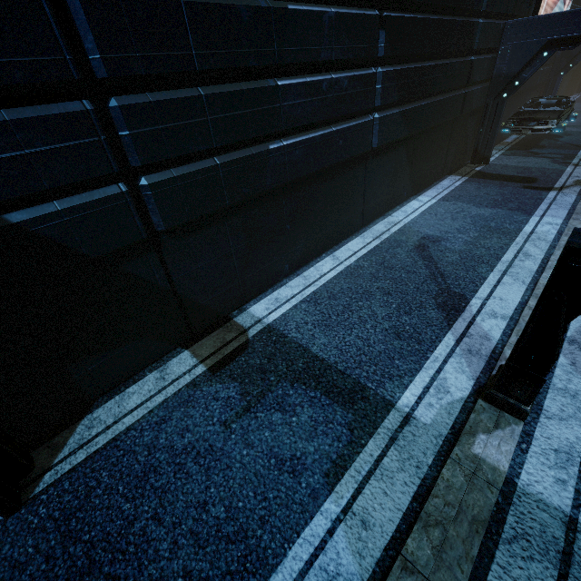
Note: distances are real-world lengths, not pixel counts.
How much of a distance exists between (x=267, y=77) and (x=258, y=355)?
15.8 ft

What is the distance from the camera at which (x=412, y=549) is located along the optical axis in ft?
9.74

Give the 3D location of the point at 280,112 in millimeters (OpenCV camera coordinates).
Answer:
(-184, -3142, 5117)

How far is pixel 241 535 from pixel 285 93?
6426 millimetres

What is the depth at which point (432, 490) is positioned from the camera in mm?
3361

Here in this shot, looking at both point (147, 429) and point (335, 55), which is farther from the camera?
point (335, 55)

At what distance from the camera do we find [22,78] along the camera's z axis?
9.36 ft

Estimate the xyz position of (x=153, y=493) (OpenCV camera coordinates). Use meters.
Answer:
(-1.71, 2.54, 3.64)

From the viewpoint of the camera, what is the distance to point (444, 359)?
4.85 metres

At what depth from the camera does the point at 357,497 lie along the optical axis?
11.1 ft

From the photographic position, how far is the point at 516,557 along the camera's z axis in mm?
2873

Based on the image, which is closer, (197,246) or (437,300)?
(197,246)

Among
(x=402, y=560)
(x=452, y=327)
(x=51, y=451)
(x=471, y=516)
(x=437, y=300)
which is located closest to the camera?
(x=402, y=560)

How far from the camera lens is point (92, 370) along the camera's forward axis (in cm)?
459

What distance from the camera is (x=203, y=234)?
514cm

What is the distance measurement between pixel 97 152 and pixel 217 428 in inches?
155

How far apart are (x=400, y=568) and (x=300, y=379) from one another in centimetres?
250

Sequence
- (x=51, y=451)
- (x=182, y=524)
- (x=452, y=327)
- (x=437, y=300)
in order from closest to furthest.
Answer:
(x=182, y=524)
(x=51, y=451)
(x=452, y=327)
(x=437, y=300)

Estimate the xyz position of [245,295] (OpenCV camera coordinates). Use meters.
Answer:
(-0.99, 0.11, 6.43)

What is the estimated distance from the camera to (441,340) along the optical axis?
17.0 ft

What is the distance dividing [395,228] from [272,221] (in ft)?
14.9

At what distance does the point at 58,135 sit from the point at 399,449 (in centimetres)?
550
